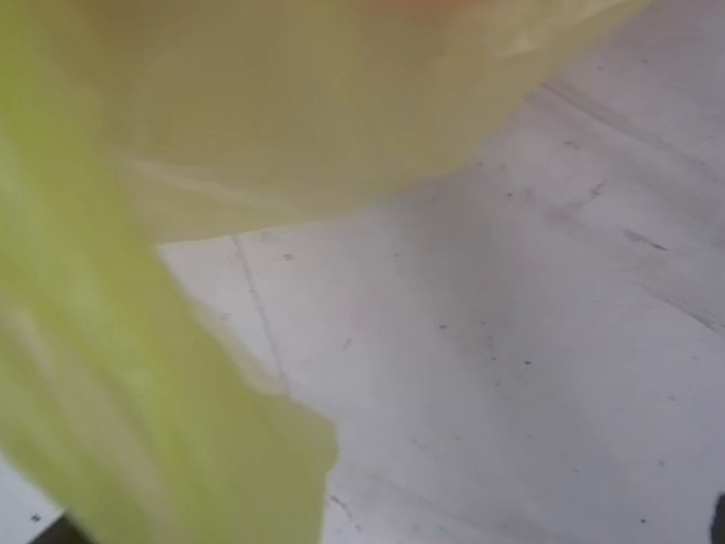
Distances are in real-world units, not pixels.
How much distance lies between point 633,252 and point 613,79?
0.186 ft

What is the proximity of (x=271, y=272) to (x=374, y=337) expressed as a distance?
0.126ft

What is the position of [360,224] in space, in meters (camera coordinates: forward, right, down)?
(0.200, 0.000, -0.015)

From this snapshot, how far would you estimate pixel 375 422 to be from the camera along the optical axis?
202 mm

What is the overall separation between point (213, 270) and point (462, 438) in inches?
3.71

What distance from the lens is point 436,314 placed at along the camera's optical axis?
20.2cm

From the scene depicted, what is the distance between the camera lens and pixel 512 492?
8.05 inches

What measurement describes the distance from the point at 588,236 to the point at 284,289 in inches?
4.07

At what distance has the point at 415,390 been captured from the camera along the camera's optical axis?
0.203 meters

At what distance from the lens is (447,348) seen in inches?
7.98

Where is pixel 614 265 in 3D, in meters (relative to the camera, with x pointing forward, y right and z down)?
(0.204, 0.087, -0.002)

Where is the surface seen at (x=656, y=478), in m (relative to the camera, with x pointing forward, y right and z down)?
(0.206, 0.098, 0.063)

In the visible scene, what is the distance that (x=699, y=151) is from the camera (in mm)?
204

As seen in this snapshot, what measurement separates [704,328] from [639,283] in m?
0.027

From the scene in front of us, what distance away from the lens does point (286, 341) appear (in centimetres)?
20.1

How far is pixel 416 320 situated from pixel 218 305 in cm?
6.3

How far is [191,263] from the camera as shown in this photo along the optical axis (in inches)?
7.84

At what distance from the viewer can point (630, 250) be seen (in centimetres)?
20.4
